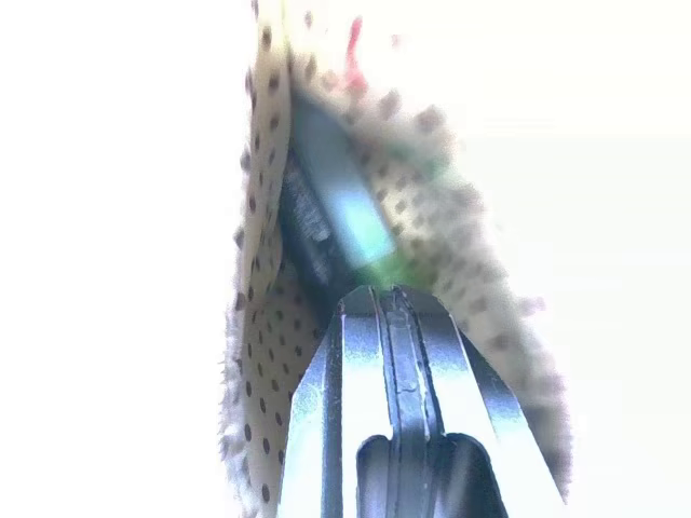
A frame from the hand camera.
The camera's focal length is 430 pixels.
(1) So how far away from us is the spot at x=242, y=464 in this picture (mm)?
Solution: 71
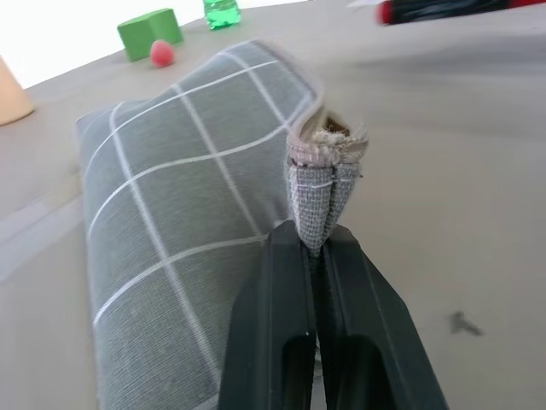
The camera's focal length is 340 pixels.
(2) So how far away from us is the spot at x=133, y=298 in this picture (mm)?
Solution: 104
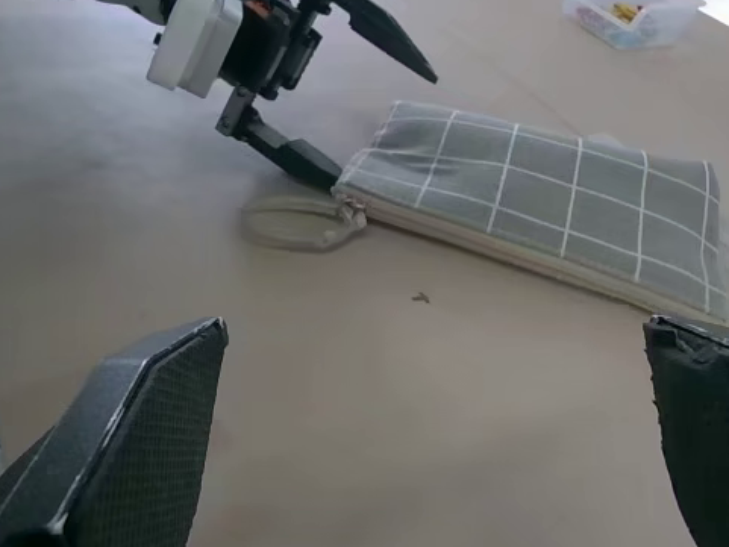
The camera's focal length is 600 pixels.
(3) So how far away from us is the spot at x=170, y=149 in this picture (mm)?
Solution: 352
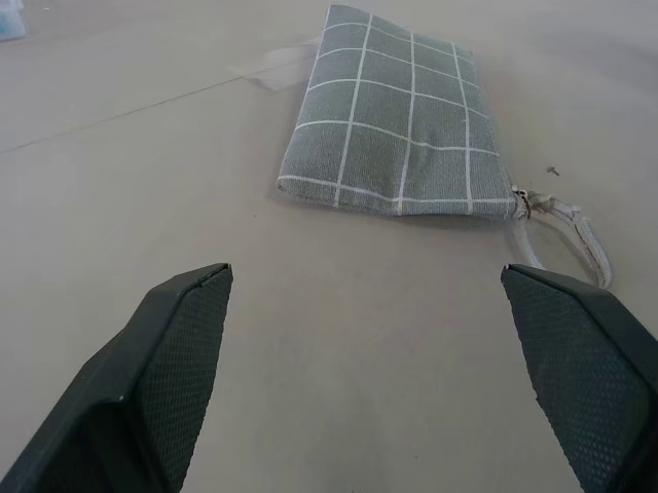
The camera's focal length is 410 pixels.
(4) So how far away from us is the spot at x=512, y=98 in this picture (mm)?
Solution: 312
